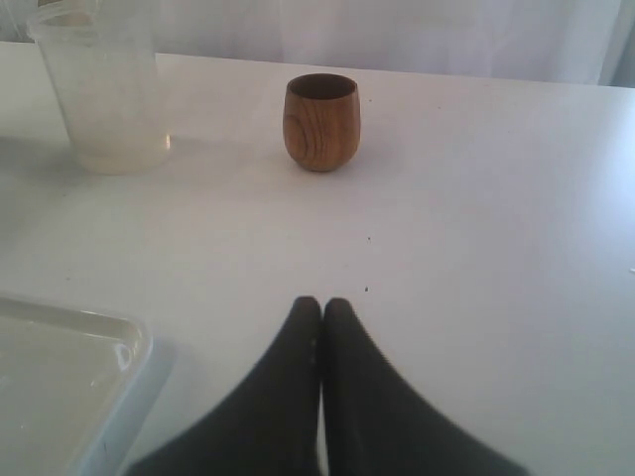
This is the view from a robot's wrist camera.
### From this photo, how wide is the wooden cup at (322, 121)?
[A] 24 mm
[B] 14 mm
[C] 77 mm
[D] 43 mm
[C]

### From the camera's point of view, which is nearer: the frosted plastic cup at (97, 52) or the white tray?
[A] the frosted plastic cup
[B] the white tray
[B]

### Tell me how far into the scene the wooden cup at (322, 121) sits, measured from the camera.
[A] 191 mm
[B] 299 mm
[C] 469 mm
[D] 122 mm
[C]

